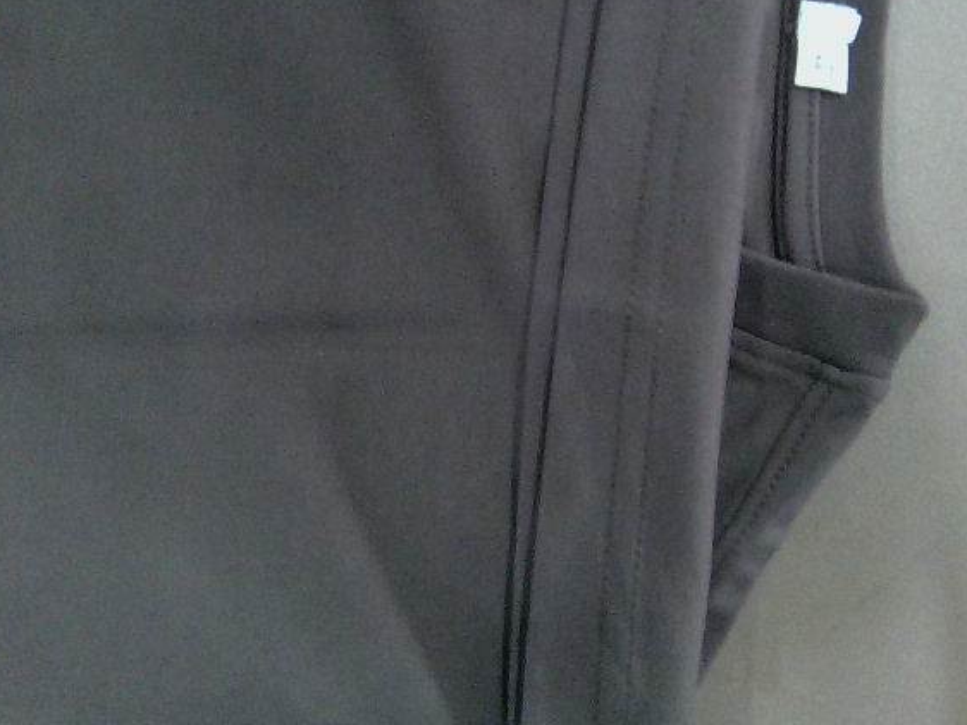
| camera range to the stitched hem | 16.9cm. |
| the white neck tag long side | 2.0cm. |
| the white neck tag span across | 1.2cm. |
| camera-to-white neck tag distance | 17.3cm. |
